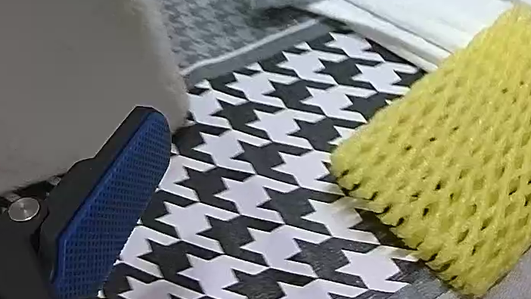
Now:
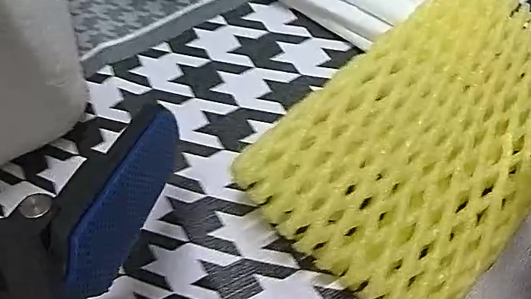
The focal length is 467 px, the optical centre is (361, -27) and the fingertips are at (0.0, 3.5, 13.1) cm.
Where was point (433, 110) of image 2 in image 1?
[490, 115]
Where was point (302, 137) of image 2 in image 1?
[388, 133]
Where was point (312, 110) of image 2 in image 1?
[396, 112]
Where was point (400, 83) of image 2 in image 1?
[463, 94]
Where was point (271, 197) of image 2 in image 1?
[363, 180]
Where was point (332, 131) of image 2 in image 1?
[412, 129]
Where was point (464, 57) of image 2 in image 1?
[513, 75]
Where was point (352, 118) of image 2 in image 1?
[427, 120]
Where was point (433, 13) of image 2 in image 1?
[488, 40]
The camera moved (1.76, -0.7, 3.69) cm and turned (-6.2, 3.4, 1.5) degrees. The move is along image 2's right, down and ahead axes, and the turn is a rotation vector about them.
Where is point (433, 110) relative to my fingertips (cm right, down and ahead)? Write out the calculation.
In image 1: (490, 115)
Lens distortion: noticeable, but triangulation still works here
With the camera's turn undone = (490, 115) rotated by (6.2, -3.4, -1.5) degrees = (461, 57)
Shift in y = 57 - 110 = -53 px
Pixels from centre = 57 - (-27) = 84 px
Depth = (focal length * move down - pixels from centre * move ahead) / shift = (467 * (-0.7) - 84 * 3.69) / (-53) = (-326.9 - 309.96) / (-53) = -636.86 / (-53) = 12.0 cm
Right of the camera ≈ 1.9 cm
Down from the camera ≈ 3.7 cm
Offset = (right, down, depth) - fingertips = (1.9, 3.7, 12.0) - (0.0, 3.5, 13.1) = (1.9, 0.2, -1.1) cm
Between the fingers? yes
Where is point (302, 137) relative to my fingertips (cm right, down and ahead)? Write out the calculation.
In image 1: (388, 133)
Lens distortion: too large to triangulate
Depth by eye ≈ 12.1 cm
Right of the camera ≈ -1.6 cm
Down from the camera ≈ 4.5 cm
Offset = (right, down, depth) - fingertips = (-1.6, 4.5, 12.1) - (0.0, 3.5, 13.1) = (-1.6, 1.0, -1.0) cm
Between the fingers? yes
